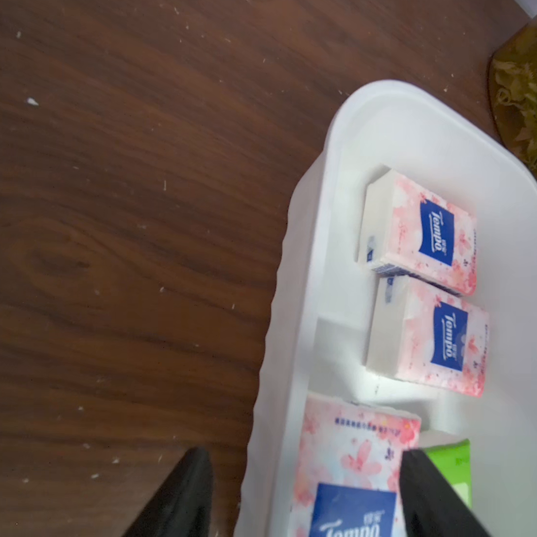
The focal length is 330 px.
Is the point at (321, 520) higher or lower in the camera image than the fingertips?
lower
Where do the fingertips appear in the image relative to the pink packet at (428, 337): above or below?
below
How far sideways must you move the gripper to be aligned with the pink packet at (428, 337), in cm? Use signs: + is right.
6.3
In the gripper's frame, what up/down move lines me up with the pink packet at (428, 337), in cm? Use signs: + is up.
-2.5
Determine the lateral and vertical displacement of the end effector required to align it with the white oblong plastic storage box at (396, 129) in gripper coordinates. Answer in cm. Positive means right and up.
(4.3, 7.3)
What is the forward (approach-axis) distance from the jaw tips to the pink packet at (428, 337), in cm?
8.4
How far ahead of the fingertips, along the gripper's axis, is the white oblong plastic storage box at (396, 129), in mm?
121
